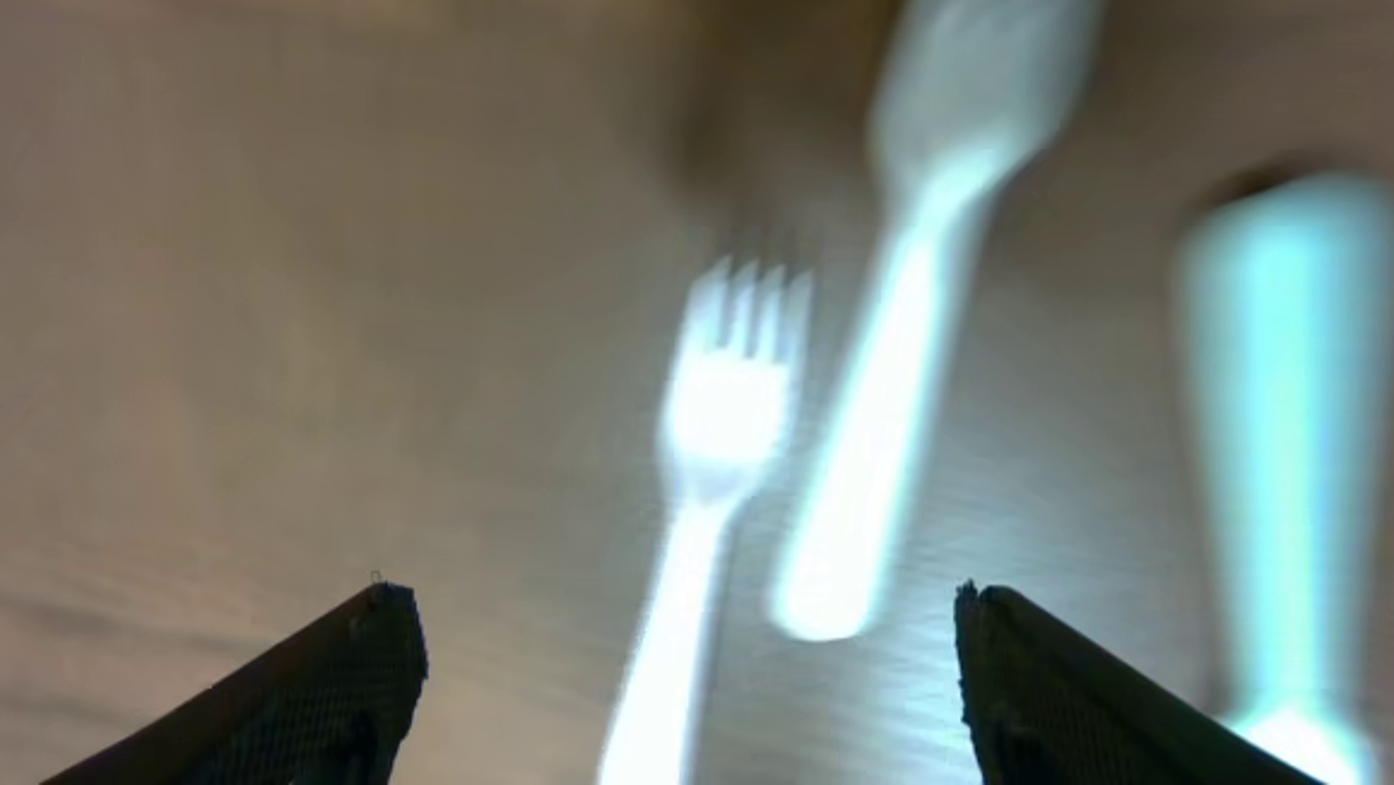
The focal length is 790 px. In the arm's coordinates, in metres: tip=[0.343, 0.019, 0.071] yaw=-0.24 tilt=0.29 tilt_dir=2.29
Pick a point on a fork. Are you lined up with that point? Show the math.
Fork: pixel (730, 396)
Going straight down, the gripper lands at: (762, 405)
Offset right in the image ≈ -0.007 m
Offset up in the image ≈ 0.001 m
Image right, in the arm's axes = (cos(yaw), sin(yaw)) = (cos(-0.24), sin(-0.24)) = (0.971, -0.238)
Image up, in the arm's axes = (-sin(yaw), cos(yaw)) = (0.238, 0.971)
Move = offset right × image right + offset up × image up = -0.007 × (0.971, -0.238) + 0.001 × (0.238, 0.971) = (-0.007, 0.003) m
New position = tip + move = (0.343, 0.019) + (-0.007, 0.003) = (0.336, 0.022) m
Length of the move = √((-0.007)² + 0.003²) = 0.008 m
Lined up (within 0.02 m)? 0.008 < 0.02, so yes
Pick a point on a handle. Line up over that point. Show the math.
Handle: pixel (651, 738)
Going straight down, the gripper lands at: (762, 405)
Offset right in the image ≈ -0.026 m
Offset up in the image ≈ -0.099 m
Image right, in the arm's axes = (cos(yaw), sin(yaw)) = (cos(-0.24), sin(-0.24)) = (0.971, -0.238)
Image up, in the arm's axes = (-sin(yaw), cos(yaw)) = (0.238, 0.971)
Move = offset right × image right + offset up × image up = -0.026 × (0.971, -0.238) + (-0.099) × (0.238, 0.971) = (-0.049, -0.090) m
New position = tip + move = (0.343, 0.019) + (-0.049, -0.090) = (0.294, -0.071) m
Length of the move = √((-0.049)² + (-0.090)²) = 0.102 m
Lined up already (within 0.02 m)? 0.102 ≥ 0.02, so no
